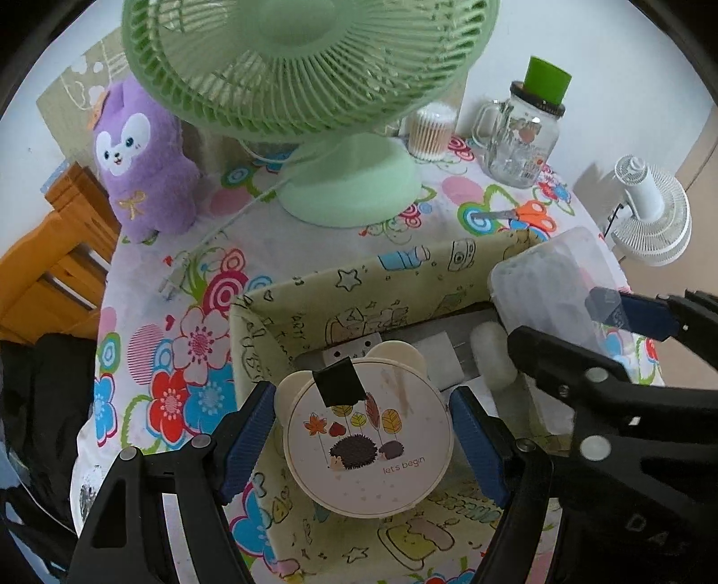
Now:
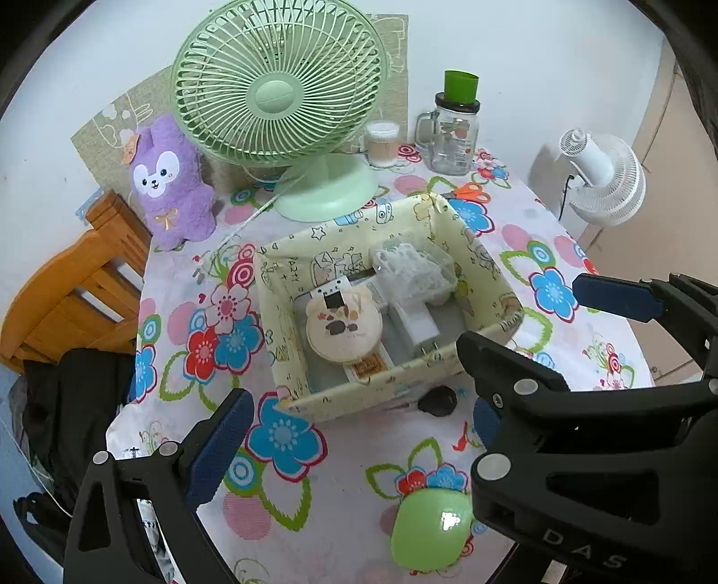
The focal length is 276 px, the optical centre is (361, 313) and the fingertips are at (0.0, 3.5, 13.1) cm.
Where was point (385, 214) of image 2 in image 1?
[463, 258]
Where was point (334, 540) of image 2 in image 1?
out of view
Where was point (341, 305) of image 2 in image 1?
[360, 397]
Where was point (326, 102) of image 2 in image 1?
[384, 49]
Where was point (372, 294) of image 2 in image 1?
[427, 364]
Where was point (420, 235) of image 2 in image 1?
[504, 292]
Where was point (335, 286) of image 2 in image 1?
[362, 350]
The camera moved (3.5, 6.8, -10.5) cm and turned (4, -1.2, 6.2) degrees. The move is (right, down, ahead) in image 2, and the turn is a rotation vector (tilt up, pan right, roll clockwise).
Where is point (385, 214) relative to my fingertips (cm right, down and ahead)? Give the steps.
Same point in image 1: (463, 258)
Lens distortion: small
Without the rotation = (463, 258) rotated by (-4, 1.2, -6.2) degrees = (463, 267)
Shift in x = 463 - 385 = 78 px
Pixels from centre = 463 - 361 = 102 px
Depth = (focal length * move right - pixels from centre * move ahead) / shift = (276 * 3.5 - 102 * (-10.5)) / 78 = (966 - (-1071)) / 78 = 2037 / 78 = 26.1 cm
Right of the camera ~ 2.3 cm
Down from the camera ~ -9.9 cm
Offset = (right, down, depth) - fingertips = (2.3, -9.9, 26.1) - (0.0, 3.5, 13.1) = (2.3, -13.4, 13.0) cm
If I closed now, would that point be between the fingertips? no
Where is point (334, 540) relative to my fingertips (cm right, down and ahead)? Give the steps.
Same point in image 1: out of view, so can't triangulate
Depth ~ 19.9 cm
Right of the camera ~ -2.6 cm
Down from the camera ~ 21.9 cm
Offset = (right, down, depth) - fingertips = (-2.6, 21.9, 19.9) - (0.0, 3.5, 13.1) = (-2.6, 18.4, 6.8) cm
If I closed now, would that point be between the fingertips? no
